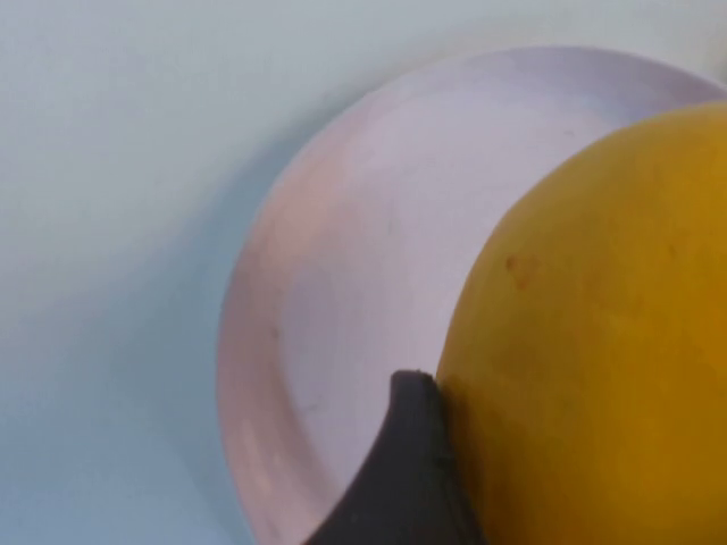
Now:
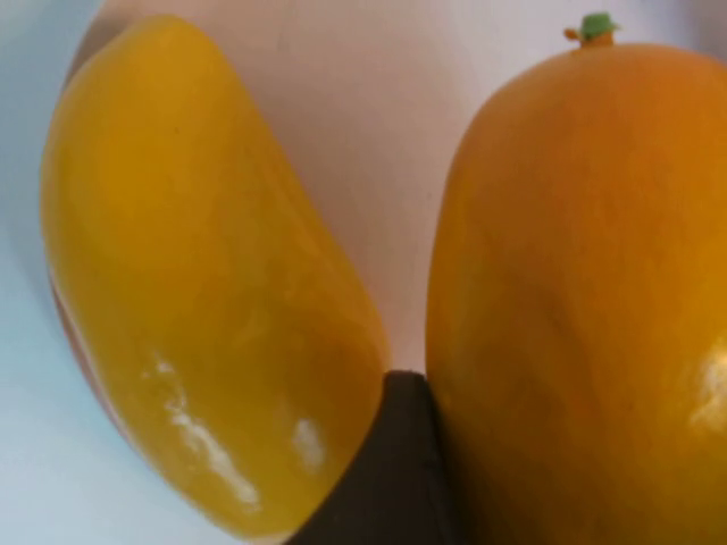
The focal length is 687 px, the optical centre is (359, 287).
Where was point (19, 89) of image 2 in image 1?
[168, 306]
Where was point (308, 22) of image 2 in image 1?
[403, 214]
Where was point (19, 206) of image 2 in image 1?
[168, 405]
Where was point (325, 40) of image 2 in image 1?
[418, 225]
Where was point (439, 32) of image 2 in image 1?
[509, 204]
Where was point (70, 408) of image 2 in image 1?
out of view
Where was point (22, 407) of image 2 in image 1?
out of view
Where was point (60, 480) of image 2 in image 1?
out of view
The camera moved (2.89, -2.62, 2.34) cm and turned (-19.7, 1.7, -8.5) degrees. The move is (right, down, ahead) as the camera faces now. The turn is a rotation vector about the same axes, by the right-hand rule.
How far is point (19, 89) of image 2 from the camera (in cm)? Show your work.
Same point in image 1: (168, 306)
Lens distortion: small
With the camera's turn undone = (168, 306) rotated by (19.7, -1.7, 8.5) degrees = (151, 29)
Shift in x = 151 - 19 = 132 px
Pixels from centre = 151 - 359 = -208 px
Depth = (focal length * move right - pixels from centre * move ahead) / shift = (687 * 2.89 - (-208) * 2.34) / 132 = (1985.43 - (-486.72)) / 132 = 2472.15 / 132 = 18.7 cm
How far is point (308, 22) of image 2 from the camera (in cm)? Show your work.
Same point in image 1: (403, 214)
Lens distortion: small
With the camera's turn undone = (403, 214) rotated by (19.7, -1.7, 8.5) degrees = (416, -36)
Shift in x = 416 - 308 = 108 px
Pixels from centre = 416 - 359 = 57 px
Depth = (focal length * move right - pixels from centre * move ahead) / shift = (687 * 2.89 - 57 * 2.34) / 108 = (1985.43 - 133.38) / 108 = 1852.05 / 108 = 17.1 cm
